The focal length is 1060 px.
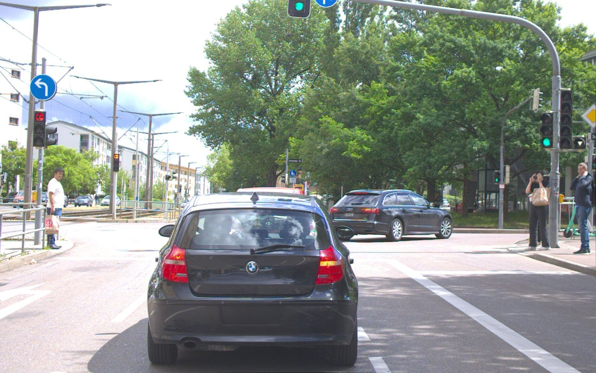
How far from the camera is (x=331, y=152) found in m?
65.8

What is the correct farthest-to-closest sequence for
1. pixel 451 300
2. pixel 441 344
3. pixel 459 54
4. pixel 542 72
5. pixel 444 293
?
pixel 459 54
pixel 542 72
pixel 444 293
pixel 451 300
pixel 441 344

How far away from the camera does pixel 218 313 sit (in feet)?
25.4

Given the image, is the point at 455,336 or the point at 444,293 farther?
the point at 444,293

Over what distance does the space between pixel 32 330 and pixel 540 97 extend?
4247cm

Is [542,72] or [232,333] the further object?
[542,72]

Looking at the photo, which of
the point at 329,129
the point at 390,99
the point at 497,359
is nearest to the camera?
the point at 497,359

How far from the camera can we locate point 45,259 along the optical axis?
19.9 meters

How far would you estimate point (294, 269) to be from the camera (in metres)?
7.89

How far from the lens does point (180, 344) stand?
792 centimetres

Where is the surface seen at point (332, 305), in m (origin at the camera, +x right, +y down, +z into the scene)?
(0.28, 0.91, 7.92)

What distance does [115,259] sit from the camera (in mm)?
20821

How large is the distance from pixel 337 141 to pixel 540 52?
45.6ft

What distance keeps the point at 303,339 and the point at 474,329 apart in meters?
4.05

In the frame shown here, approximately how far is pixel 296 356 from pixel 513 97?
4815 centimetres

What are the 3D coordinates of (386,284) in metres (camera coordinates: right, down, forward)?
(1.36, 1.53, 16.07)

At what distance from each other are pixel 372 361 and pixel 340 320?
1.45m

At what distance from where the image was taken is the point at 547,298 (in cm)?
1448

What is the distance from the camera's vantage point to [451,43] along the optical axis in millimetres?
52501

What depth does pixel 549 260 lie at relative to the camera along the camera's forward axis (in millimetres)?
21307

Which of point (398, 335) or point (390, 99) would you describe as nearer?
point (398, 335)

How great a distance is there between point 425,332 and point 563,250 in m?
13.5

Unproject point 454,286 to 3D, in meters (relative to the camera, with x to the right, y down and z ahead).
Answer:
(2.38, 1.55, 16.00)
